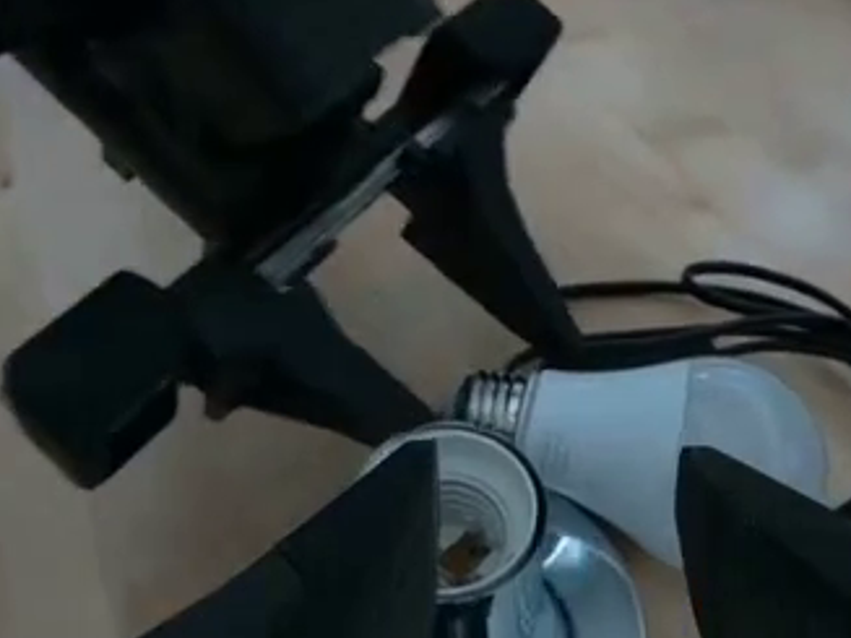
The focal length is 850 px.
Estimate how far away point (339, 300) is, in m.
0.32
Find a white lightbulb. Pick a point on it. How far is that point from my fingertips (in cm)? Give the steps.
Where the fingertips would meet: pixel (561, 467), depth ≈ 10.9 cm
White lightbulb: pixel (605, 425), depth ≈ 21.8 cm
Forward = object depth − fingertip depth = 21.8 − 10.9 = 10.9 cm
Right of the fingertips ≈ 2.2 cm
Down from the fingertips ≈ 0.8 cm
Total distance = √(forward² + right² + down²) = √(10.9² + 2.2² + 0.8²) = 11.1 cm
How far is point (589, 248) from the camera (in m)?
0.34
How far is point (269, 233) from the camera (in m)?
0.20
